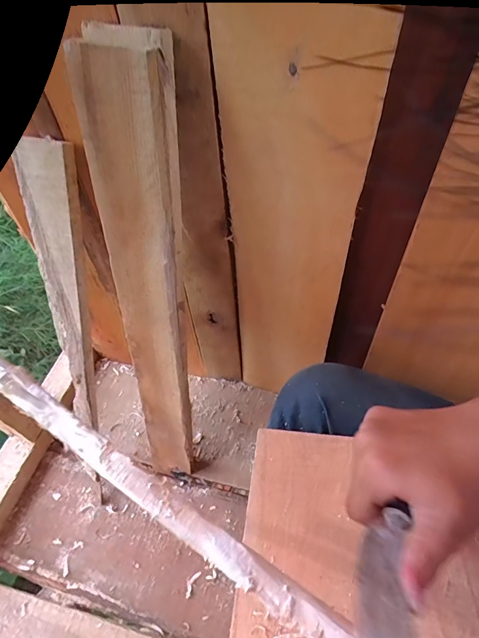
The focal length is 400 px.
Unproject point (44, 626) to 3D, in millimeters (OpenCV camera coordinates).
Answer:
(-233, 368, 473)

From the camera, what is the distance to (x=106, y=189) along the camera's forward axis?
31.8cm

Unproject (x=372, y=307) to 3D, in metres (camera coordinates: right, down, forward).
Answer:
(0.153, -0.013, 0.455)

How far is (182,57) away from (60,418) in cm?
25.6

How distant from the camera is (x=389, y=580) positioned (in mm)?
198

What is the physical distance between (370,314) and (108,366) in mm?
452

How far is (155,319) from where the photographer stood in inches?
15.34

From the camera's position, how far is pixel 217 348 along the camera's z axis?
58.2 centimetres

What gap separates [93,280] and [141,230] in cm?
20.9

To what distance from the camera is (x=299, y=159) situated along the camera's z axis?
0.31 m

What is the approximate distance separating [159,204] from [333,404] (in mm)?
250

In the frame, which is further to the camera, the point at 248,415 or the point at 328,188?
the point at 248,415

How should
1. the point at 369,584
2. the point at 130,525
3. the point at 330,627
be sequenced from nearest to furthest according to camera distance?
the point at 330,627 → the point at 369,584 → the point at 130,525

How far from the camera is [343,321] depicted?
46.8 centimetres

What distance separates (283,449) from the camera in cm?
36.8

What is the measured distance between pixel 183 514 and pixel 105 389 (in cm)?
50.9

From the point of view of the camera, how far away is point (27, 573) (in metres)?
0.51

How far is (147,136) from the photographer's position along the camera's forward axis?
0.920ft

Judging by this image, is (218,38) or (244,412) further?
(244,412)

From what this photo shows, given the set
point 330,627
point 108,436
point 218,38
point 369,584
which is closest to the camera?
point 330,627

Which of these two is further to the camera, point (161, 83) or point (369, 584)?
point (161, 83)

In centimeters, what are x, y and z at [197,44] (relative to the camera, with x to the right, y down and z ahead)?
(-2.9, -18.9, 27.3)

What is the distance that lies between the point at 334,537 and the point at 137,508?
331 mm
